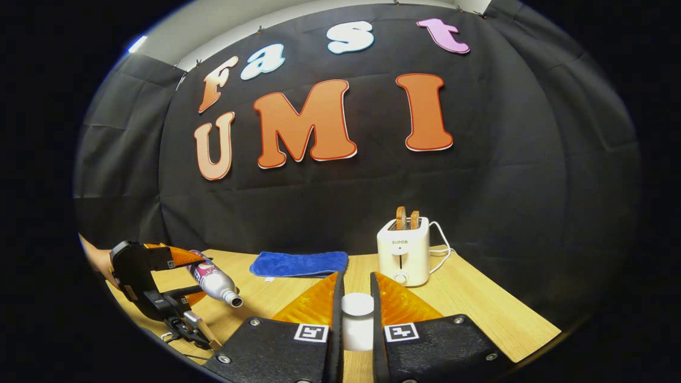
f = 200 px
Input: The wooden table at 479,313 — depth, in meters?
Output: Approx. 0.220 meters.
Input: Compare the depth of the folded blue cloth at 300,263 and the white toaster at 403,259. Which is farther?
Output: The folded blue cloth.
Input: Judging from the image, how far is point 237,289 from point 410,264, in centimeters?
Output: Approx. 50.4 centimeters.
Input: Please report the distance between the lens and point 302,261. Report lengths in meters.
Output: Approx. 0.624 meters.
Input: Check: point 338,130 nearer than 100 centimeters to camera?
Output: Yes.
